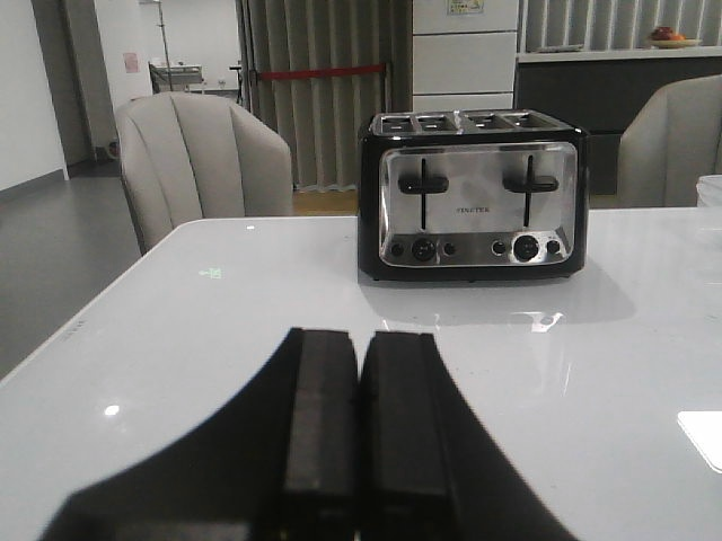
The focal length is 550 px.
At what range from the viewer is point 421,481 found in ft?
0.238

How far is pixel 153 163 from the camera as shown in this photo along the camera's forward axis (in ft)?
4.786

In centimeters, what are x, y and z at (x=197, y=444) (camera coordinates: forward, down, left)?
(7.6, 2.7, 2.2)

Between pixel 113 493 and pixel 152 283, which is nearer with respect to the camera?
pixel 113 493

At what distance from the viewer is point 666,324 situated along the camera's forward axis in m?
0.544

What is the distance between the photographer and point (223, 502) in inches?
2.49

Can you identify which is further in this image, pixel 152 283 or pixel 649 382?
pixel 152 283

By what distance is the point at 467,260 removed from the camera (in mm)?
628

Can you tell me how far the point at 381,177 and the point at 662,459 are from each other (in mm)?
369

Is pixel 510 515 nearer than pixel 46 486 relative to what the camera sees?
Yes

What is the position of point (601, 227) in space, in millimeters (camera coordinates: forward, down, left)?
(830, -27, -358)

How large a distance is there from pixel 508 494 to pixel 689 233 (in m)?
0.840

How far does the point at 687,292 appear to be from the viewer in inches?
23.96

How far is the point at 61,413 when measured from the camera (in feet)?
1.441

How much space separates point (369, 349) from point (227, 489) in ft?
0.156

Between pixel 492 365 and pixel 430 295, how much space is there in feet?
0.503

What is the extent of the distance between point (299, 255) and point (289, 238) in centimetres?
7.6

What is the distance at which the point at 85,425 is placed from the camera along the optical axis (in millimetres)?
422

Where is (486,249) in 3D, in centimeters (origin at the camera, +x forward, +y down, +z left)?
(62.6, 0.5, -14.1)

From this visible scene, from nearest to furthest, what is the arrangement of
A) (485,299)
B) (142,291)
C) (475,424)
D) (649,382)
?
(475,424), (649,382), (485,299), (142,291)

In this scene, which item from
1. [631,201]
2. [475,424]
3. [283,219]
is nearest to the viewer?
[475,424]

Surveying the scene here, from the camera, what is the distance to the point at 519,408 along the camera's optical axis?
16.63 inches

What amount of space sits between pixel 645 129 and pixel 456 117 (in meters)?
1.132
